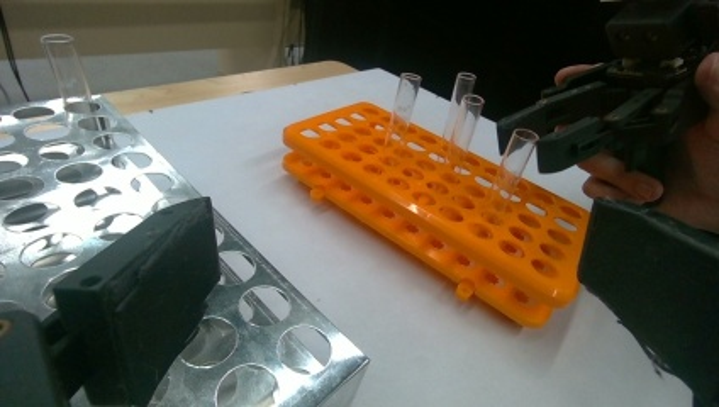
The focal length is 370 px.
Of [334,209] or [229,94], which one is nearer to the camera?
[334,209]

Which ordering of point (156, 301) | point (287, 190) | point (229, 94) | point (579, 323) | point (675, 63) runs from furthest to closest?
point (229, 94) → point (287, 190) → point (579, 323) → point (675, 63) → point (156, 301)

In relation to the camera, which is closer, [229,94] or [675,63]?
[675,63]

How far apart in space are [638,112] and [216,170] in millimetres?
315

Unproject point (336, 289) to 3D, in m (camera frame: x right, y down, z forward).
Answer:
(-0.015, 0.057, 0.247)

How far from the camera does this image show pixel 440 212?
0.255 meters

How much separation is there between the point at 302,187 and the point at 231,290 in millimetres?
191

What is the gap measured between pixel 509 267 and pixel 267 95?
0.364 meters

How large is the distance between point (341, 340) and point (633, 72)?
25.8 cm

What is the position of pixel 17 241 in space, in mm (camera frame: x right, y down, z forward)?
(-131, 15, 140)

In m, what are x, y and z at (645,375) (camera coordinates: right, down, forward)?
(0.188, 0.113, 0.239)

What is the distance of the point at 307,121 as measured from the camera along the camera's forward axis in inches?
12.79

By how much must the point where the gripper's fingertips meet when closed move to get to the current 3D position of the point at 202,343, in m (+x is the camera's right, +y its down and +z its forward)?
(-0.063, 0.045, 0.012)

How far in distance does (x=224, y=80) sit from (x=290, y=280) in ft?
1.288

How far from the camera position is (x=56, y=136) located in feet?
0.645

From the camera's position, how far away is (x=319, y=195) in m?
0.298

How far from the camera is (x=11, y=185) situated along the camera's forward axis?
16.2 centimetres

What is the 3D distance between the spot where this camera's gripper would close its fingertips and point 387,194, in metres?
0.153

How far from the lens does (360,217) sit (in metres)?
0.289

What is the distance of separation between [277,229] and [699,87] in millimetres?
287

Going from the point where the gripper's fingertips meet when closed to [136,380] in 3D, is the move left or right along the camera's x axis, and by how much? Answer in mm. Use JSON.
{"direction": "left", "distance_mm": 48}

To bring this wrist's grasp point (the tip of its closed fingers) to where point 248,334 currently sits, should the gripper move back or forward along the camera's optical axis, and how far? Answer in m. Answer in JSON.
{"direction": "forward", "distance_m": 0.018}

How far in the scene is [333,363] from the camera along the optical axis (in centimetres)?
12.9

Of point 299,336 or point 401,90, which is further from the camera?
point 401,90

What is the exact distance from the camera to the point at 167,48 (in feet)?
4.796

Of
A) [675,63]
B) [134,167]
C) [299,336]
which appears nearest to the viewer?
[299,336]

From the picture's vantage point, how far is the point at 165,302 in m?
0.069
